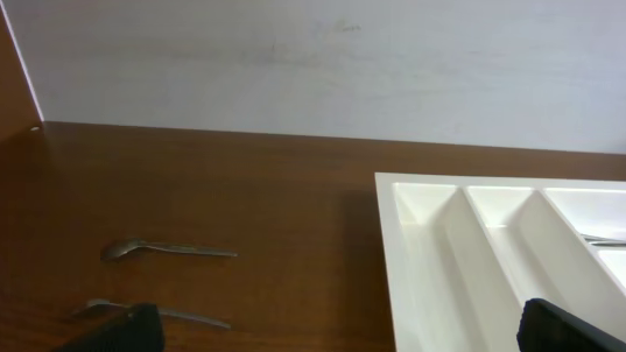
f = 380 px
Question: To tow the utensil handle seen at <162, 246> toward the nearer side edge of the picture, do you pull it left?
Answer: yes

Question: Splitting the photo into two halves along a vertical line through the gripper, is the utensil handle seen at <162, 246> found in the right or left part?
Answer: left

